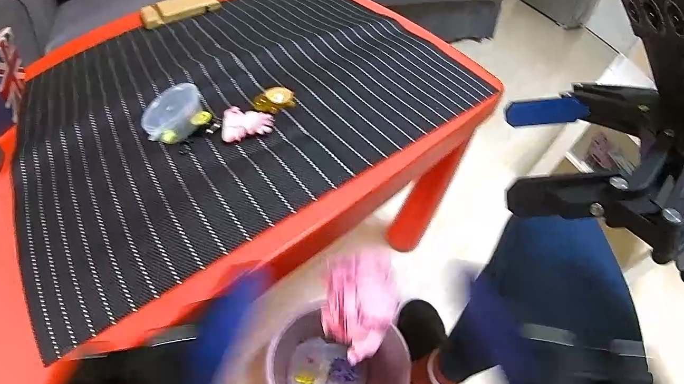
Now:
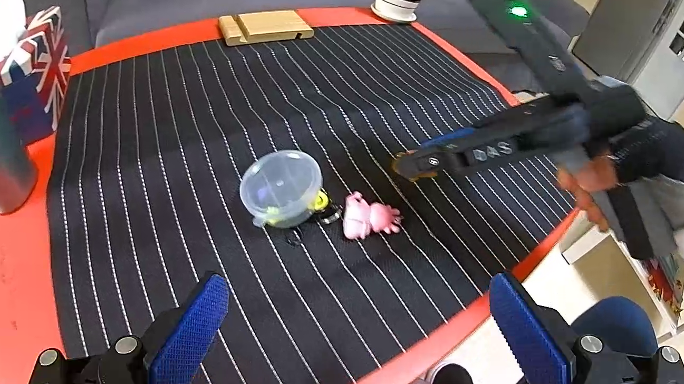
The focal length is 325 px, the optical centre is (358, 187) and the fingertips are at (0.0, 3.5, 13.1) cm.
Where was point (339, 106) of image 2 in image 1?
[232, 53]
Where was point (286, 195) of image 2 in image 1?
[172, 115]
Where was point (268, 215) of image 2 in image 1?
[160, 132]
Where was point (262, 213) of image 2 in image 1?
[155, 131]
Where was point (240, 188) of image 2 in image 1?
[141, 120]
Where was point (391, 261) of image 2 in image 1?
[264, 155]
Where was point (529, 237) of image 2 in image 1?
[416, 130]
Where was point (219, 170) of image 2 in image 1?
[134, 117]
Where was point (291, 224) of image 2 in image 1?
[180, 137]
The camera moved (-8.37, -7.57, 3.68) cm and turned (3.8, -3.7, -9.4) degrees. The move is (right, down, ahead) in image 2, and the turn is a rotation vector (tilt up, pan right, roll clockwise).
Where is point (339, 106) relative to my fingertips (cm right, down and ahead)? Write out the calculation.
Same point in image 1: (232, 53)
Lens distortion: too large to triangulate
Estimated depth ≈ 33.1 cm
Right of the camera ≈ -2.0 cm
Down from the camera ≈ -8.4 cm
From the fingertips = (right, down, depth) - fingertips = (-2.0, -8.4, 33.1) - (0.0, 3.5, 13.1) = (-2.0, -11.9, 20.0) cm
Between the fingers? no
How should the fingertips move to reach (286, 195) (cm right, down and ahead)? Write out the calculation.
Same point in image 1: (172, 115)
Lens distortion: too large to triangulate
Estimated depth ≈ 22.0 cm
Right of the camera = (x - centre x) · depth / focal length = (286 - 358) · 22.0 / 325 = -4.9 cm
Down from the camera = (y - centre y) · depth / focal length = (195 - 187) · 22.0 / 325 = 0.5 cm
From the fingertips = (right, down, depth) - fingertips = (-4.9, 0.5, 22.0) - (0.0, 3.5, 13.1) = (-4.9, -3.0, 8.9) cm
Between the fingers? no
